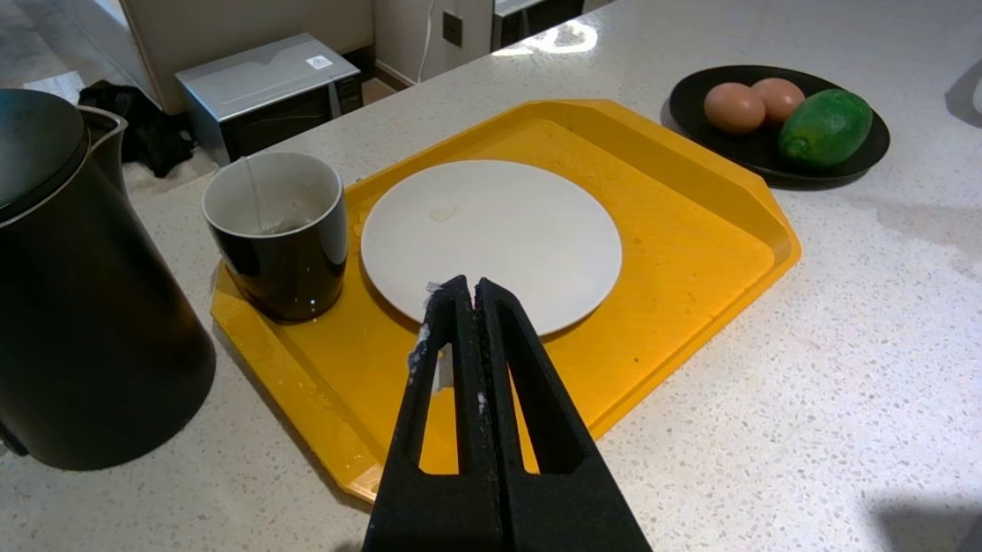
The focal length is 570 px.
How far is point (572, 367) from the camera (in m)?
0.400
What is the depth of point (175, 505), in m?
0.328
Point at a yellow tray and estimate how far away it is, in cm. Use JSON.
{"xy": [710, 242], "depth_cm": 48.3}
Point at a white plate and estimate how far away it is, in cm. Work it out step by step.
Location: (483, 217)
Edges: (363, 230), (621, 259)
Size in pixels = √((621 - 363)² + (259 - 230)²) = 260 px
Physical size ≈ 20.7 cm
Depth = focal length × physical size / size in pixels = 570 × 20.7 / 260 = 45.4 cm
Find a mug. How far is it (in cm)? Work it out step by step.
Location: (275, 211)
Edges: (253, 155), (323, 312)
Size in pixels = √((323 - 253)² + (312 - 155)²) = 172 px
Physical size ≈ 12.0 cm
Depth = focal length × physical size / size in pixels = 570 × 12.0 / 172 = 39.8 cm
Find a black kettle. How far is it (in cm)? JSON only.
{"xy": [17, 286], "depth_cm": 25.1}
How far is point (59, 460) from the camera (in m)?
0.333
